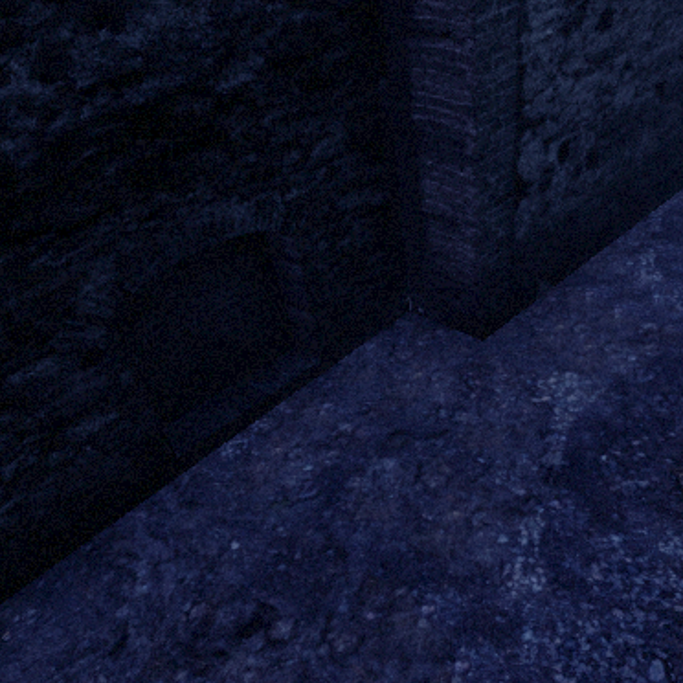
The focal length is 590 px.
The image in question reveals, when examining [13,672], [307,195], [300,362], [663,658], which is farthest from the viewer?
[300,362]

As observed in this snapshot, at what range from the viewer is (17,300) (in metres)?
3.09

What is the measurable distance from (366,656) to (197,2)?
354cm

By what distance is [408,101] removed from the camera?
172 inches

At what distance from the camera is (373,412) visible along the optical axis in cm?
445

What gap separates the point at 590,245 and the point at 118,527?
15.5 feet

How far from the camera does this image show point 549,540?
329 centimetres

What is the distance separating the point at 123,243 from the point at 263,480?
5.93 feet

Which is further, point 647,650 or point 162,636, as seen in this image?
point 162,636

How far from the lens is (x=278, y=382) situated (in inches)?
186

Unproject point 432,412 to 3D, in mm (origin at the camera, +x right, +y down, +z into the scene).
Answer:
(671, 544, 4338)

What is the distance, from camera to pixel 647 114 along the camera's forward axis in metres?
5.44

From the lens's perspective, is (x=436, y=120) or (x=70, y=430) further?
(x=436, y=120)

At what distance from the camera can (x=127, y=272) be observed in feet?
11.4

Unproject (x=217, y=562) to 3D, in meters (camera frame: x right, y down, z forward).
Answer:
(-0.78, 1.39, 3.55)

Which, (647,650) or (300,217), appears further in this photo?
(300,217)

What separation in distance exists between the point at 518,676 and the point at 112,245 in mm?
3105

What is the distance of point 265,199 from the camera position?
13.1 ft

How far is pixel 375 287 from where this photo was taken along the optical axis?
16.6 ft

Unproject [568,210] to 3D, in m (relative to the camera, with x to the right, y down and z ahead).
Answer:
(1.91, -1.08, 5.12)

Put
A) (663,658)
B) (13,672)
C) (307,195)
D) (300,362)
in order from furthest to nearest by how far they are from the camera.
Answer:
1. (300,362)
2. (307,195)
3. (13,672)
4. (663,658)

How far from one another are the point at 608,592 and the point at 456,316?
8.52 ft

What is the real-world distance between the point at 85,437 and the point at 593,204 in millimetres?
4594
